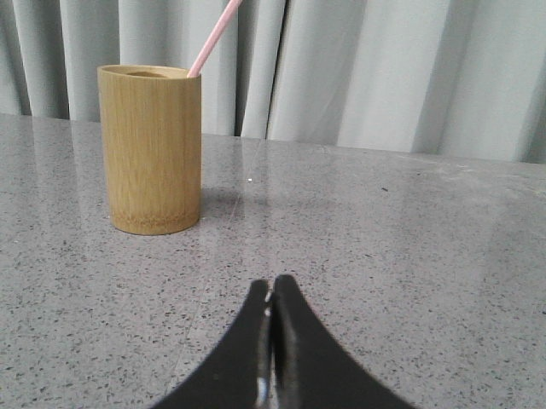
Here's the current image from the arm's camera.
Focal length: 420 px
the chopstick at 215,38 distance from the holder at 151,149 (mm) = 99
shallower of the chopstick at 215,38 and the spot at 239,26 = chopstick at 215,38
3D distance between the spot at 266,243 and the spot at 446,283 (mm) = 142
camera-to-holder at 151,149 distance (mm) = 319
